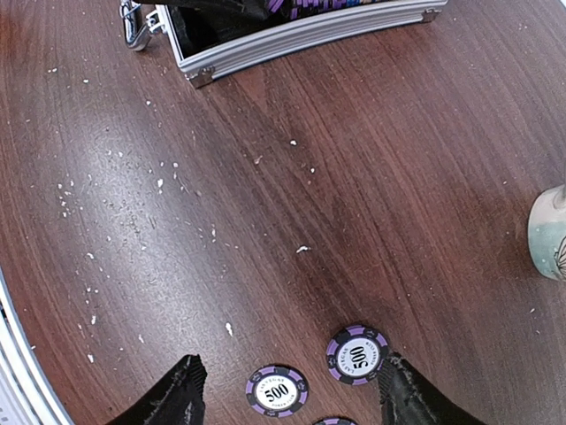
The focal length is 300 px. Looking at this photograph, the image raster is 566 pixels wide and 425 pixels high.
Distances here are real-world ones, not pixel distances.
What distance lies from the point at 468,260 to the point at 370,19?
182mm

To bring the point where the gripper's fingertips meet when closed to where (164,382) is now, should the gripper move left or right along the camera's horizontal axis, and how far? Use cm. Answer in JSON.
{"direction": "left", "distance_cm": 3.6}

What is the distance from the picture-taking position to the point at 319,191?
0.18m

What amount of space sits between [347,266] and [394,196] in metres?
0.05

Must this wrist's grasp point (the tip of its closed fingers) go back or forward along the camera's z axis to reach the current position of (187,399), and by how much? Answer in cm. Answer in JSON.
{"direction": "back", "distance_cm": 1.7}

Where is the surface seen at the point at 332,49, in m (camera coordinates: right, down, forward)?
(0.033, -0.117, 0.195)

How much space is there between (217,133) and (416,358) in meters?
0.20

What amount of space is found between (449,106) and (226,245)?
0.610 ft

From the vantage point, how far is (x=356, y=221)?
18.3cm

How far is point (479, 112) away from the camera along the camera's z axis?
19.1 centimetres

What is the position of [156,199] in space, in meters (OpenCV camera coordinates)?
(-0.085, -0.007, 0.185)

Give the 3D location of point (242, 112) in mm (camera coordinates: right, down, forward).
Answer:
(-29, -65, 190)

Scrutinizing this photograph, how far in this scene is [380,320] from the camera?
6.97 inches

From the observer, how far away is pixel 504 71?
0.639ft

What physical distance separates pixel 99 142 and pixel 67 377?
0.19 meters

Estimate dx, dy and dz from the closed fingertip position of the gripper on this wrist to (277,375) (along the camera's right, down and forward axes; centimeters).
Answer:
(-0.8, 5.0, 7.9)

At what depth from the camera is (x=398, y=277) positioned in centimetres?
18.0

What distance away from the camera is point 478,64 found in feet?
0.64

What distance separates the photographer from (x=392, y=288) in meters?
0.18

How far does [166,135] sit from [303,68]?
0.10 metres

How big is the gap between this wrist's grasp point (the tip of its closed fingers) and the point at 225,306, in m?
0.10

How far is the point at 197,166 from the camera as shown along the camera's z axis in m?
0.19
